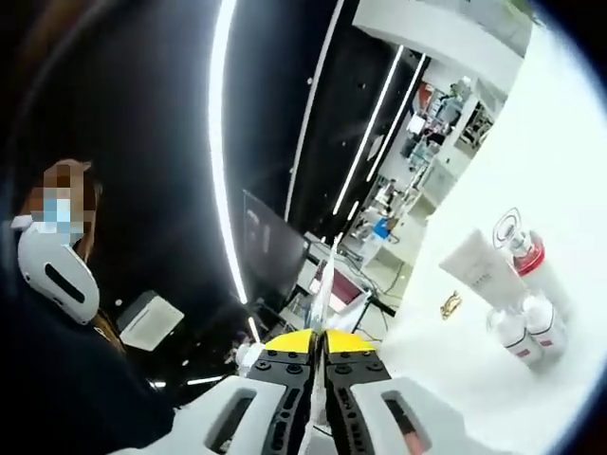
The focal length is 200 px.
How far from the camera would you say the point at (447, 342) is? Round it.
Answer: It's roughly 12 in from the lens.
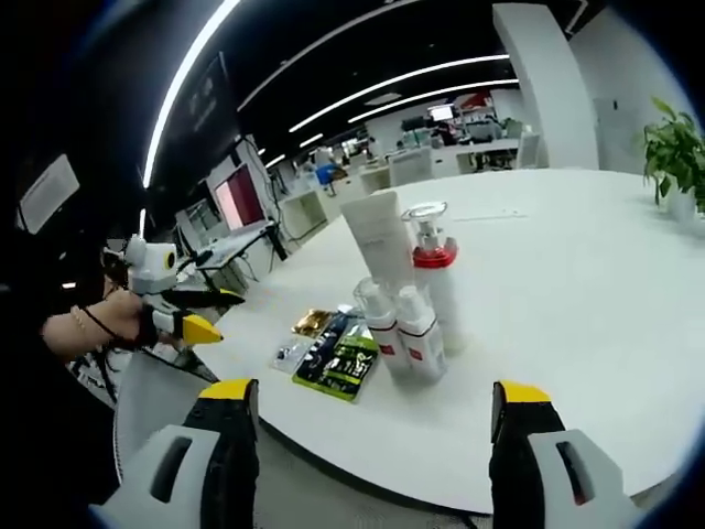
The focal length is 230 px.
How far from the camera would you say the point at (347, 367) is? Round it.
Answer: It's roughly 11 in from the lens.
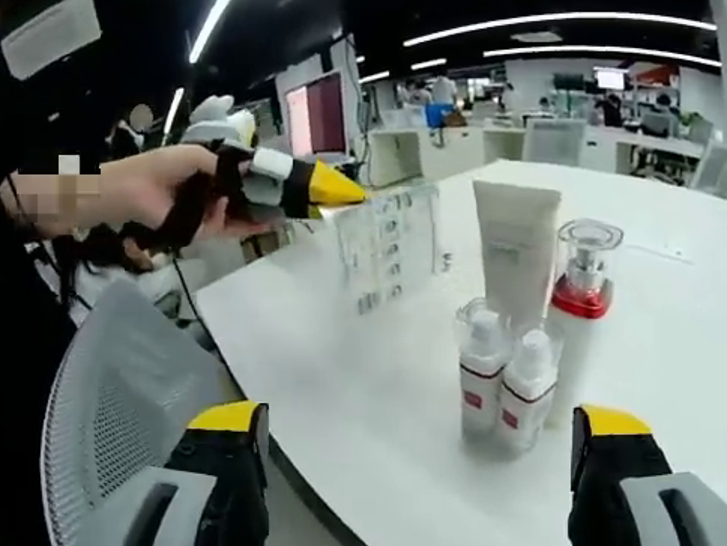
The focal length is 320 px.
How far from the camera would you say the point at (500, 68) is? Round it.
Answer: It's roughly 170 in from the lens.
